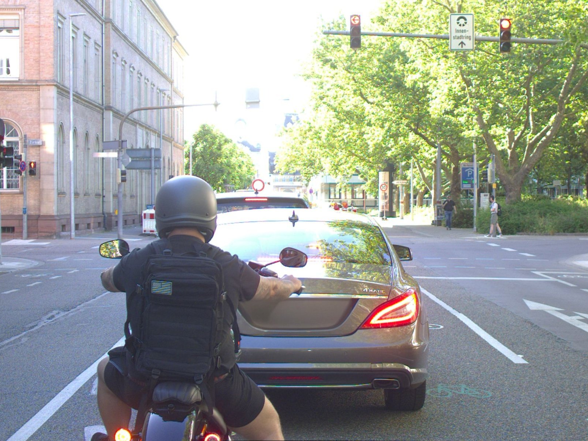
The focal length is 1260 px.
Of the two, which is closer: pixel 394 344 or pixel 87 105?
pixel 394 344

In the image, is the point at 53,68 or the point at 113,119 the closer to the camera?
the point at 53,68

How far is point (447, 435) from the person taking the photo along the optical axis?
8.19 metres

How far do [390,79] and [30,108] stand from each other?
26.8 meters

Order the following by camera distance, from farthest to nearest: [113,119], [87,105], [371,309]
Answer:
[113,119] → [87,105] → [371,309]

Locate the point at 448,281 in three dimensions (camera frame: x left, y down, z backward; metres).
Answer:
(-2.91, 1.14, -23.70)

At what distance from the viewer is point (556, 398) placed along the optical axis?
9.85m

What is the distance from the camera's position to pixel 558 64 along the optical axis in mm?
57126

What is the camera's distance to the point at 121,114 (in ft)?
199

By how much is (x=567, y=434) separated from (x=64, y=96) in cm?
4188

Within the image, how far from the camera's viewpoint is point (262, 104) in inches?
2044

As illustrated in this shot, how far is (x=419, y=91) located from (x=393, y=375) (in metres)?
64.2

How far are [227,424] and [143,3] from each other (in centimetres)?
6645

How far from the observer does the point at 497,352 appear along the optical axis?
41.5 ft

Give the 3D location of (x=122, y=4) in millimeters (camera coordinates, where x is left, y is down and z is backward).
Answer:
(8296, -10391, -60876)

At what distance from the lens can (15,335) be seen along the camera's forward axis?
14.6m

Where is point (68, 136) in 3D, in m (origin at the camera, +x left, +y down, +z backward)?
(8.75, -3.22, -48.83)

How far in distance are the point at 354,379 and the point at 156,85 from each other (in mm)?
68257

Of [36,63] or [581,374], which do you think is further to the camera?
[36,63]

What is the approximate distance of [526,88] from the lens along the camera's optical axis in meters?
51.3

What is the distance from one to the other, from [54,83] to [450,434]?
41.8m

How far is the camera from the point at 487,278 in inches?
976

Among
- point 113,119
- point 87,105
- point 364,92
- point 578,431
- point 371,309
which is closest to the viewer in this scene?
point 371,309
